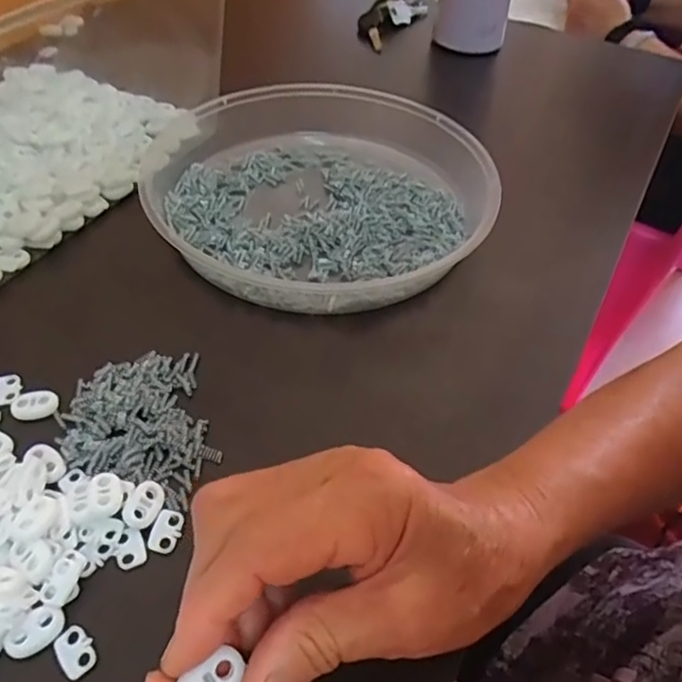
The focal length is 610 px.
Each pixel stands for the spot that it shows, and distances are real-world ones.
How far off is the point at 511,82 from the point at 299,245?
0.51 m

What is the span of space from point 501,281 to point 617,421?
0.15 meters

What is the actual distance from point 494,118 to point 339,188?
0.47 m

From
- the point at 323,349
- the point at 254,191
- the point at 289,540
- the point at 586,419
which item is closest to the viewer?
the point at 289,540

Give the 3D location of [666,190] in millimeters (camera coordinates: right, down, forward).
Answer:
(467, -216, 891)

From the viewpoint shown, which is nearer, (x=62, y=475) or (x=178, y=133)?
(x=62, y=475)

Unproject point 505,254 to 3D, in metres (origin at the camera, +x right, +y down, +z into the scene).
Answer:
(0.113, -0.059, 0.421)

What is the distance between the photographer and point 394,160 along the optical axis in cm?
49.0

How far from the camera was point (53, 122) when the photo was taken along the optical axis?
482 mm

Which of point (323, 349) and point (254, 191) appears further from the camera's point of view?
point (254, 191)

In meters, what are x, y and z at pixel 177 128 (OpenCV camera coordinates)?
(-0.134, -0.174, 0.503)

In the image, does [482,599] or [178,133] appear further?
[178,133]

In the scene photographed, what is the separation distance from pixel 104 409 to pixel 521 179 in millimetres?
774

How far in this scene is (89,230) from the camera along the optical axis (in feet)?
1.38

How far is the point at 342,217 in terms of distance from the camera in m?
0.42

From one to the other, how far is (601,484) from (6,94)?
55.5 centimetres

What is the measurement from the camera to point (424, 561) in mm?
182

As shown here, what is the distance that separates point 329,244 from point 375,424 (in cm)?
13.9

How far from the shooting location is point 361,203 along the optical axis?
437 millimetres

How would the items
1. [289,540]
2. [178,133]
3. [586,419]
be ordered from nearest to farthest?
[289,540] → [586,419] → [178,133]

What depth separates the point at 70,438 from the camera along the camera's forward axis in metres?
0.30

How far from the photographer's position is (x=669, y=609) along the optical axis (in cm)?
31.0

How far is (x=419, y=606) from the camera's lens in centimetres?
18.0
